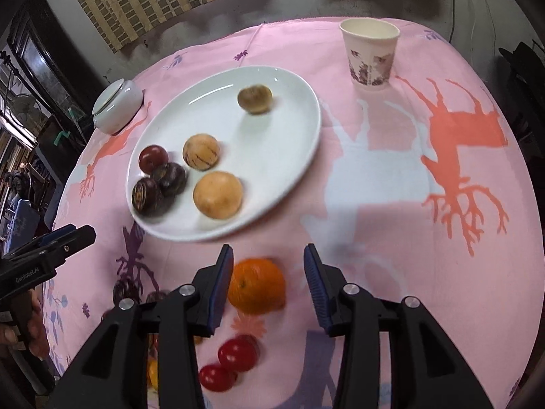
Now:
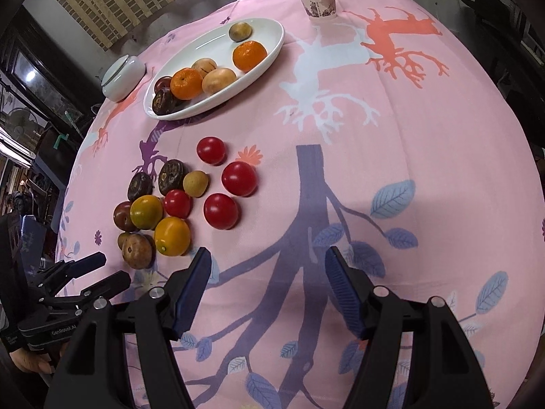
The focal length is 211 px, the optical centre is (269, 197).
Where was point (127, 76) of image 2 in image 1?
[120, 108]
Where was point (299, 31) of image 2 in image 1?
[338, 105]
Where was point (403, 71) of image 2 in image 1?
[461, 223]
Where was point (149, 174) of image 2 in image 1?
[134, 279]
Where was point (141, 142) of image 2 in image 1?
[125, 229]
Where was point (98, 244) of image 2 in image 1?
[86, 315]
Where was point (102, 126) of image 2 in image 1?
[91, 163]
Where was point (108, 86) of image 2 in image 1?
[99, 116]
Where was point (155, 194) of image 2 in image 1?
hidden
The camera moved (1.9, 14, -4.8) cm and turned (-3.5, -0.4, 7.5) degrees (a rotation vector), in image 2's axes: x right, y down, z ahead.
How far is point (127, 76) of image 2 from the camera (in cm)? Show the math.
In image 1: (120, 108)
Lens distortion: too large to triangulate
Estimated depth ≈ 37.8 cm
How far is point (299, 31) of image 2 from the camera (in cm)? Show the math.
In image 1: (338, 105)
Lens distortion: too large to triangulate
Estimated depth ≈ 26.4 cm
